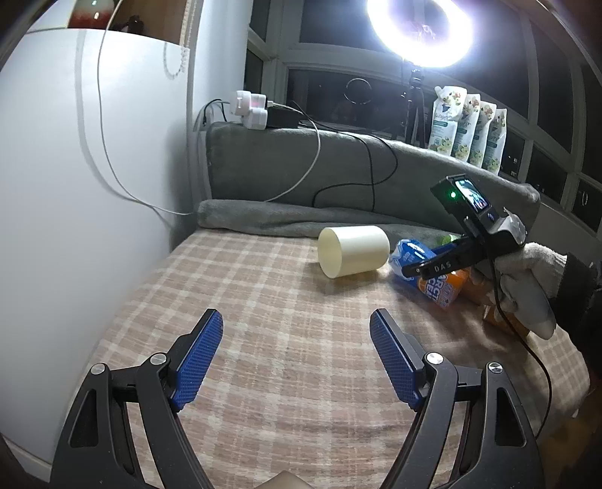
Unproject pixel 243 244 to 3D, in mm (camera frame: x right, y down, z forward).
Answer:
(-95, -10, 410)

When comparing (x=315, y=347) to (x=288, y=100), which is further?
(x=288, y=100)

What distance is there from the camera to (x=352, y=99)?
0.995 meters

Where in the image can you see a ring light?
[420, 29]

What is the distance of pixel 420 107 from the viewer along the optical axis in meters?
0.400

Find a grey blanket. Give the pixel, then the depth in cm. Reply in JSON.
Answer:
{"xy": [301, 218], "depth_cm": 43.7}

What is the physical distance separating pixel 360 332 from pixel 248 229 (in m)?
0.281

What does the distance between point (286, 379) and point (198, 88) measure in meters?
0.563

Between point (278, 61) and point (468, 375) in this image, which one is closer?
point (468, 375)

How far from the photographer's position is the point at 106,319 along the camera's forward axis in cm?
25.7

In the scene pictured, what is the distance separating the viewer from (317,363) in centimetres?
22.3

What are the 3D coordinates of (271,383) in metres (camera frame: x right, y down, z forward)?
(-0.025, 0.130, 0.199)

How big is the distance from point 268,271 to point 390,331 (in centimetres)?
27.3

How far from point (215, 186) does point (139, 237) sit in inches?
7.92

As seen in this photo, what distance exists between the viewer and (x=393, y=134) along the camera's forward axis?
106.2 centimetres

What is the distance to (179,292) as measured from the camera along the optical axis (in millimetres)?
292

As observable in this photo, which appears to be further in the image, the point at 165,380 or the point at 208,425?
the point at 208,425

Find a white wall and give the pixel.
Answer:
[75, 187]

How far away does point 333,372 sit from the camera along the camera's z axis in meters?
0.214

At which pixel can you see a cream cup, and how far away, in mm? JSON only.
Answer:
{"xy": [353, 251], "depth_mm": 315}

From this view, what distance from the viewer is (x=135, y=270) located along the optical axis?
33.5 centimetres
